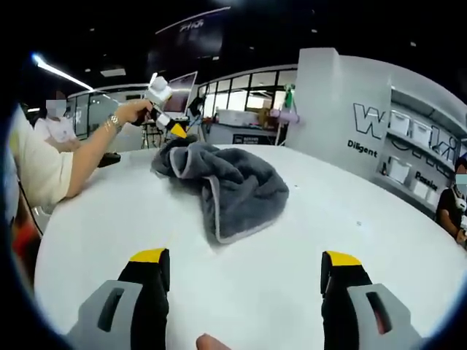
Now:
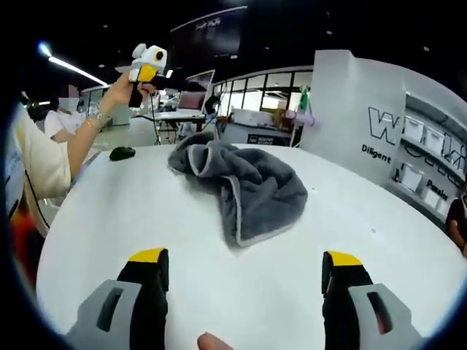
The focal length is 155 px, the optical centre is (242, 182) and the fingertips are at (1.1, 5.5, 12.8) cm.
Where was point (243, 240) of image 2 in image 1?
[223, 238]
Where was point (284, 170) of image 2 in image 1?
[264, 169]
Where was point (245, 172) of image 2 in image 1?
[225, 172]
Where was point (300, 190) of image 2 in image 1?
[281, 187]
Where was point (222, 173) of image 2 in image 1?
[203, 174]
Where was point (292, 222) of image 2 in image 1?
[274, 218]
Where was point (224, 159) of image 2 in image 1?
[204, 160]
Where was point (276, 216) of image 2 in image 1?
[257, 213]
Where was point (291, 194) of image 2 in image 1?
[272, 191]
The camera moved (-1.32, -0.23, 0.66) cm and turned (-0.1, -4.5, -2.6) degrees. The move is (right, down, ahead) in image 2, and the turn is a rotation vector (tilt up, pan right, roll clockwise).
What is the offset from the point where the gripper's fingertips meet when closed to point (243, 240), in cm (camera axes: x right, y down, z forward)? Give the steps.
Match in image 1: (223, 238)
Lens distortion: too large to triangulate
Depth ~ 18.2 cm
Right of the camera ~ 0.1 cm
Down from the camera ~ 7.2 cm
Offset = (right, down, depth) - fingertips = (0.1, 7.2, 18.2) - (1.1, 5.5, 12.8) = (-1.0, 1.7, 5.4) cm
Between the fingers? no
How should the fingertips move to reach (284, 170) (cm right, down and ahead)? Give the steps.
Match in image 1: (264, 169)
Lens distortion: small
Without the rotation = (264, 169) rotated by (0.1, 4.5, 2.6) degrees = (277, 170)
Shift in x = 277 - 284 = -7 px, too small to triangulate
Depth ~ 31.0 cm
Right of the camera ~ 8.6 cm
Down from the camera ~ -2.4 cm
Offset = (right, down, depth) - fingertips = (8.6, -2.4, 31.0) - (1.1, 5.5, 12.8) = (7.5, -7.9, 18.2) cm
Between the fingers? no
